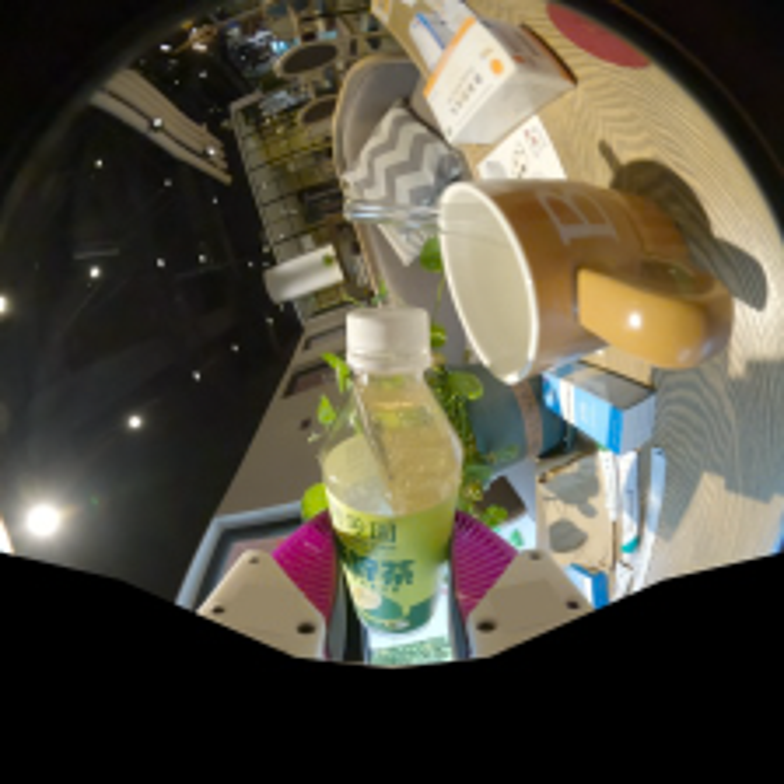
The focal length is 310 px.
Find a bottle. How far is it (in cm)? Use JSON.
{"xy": [390, 460], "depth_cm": 9.4}
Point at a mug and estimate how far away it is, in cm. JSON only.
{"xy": [544, 274], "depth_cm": 7.9}
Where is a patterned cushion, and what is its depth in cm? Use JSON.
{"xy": [400, 162], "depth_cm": 79.0}
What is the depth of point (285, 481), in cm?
198.6
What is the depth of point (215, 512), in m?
1.834
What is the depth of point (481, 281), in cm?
14.6
